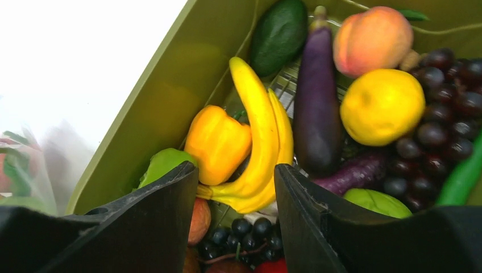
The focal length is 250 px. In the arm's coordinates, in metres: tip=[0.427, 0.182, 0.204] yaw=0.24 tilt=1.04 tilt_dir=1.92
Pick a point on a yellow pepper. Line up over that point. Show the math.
Yellow pepper: pixel (218, 141)
Going straight down, the gripper lands at: (255, 169)
Offset right in the picture ~ -0.038 m
Offset up in the picture ~ 0.029 m
Picture right, in the arm's axes = (cos(yaw), sin(yaw)) = (cos(0.24), sin(0.24)) = (0.971, 0.238)
Picture up, in the arm's axes = (-sin(yaw), cos(yaw)) = (-0.238, 0.971)
Move = offset right * picture right + offset up * picture up = -0.038 * (0.971, 0.238) + 0.029 * (-0.238, 0.971) = (-0.044, 0.019) m
Goal = tip + move = (0.427, 0.182) + (-0.044, 0.019) = (0.383, 0.201) m
Length of the move = sqrt((-0.044)**2 + 0.019**2) = 0.048 m
Lined up before the move (within 0.02 m)? 0.048 >= 0.02, so no
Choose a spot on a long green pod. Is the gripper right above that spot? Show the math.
Long green pod: pixel (461, 182)
Going straight down, the gripper lands at: (255, 169)
Offset right in the picture ~ 0.171 m
Offset up in the picture ~ -0.012 m
Picture right, in the arm's axes = (cos(yaw), sin(yaw)) = (cos(0.24), sin(0.24)) = (0.971, 0.238)
Picture up, in the arm's axes = (-sin(yaw), cos(yaw)) = (-0.238, 0.971)
Move = offset right * picture right + offset up * picture up = 0.171 * (0.971, 0.238) + (-0.012) * (-0.238, 0.971) = (0.169, 0.029) m
Goal = tip + move = (0.427, 0.182) + (0.169, 0.029) = (0.596, 0.211) m
Length of the move = sqrt(0.169**2 + 0.029**2) = 0.171 m
Lined up (within 0.02 m)? 0.171 >= 0.02, so no
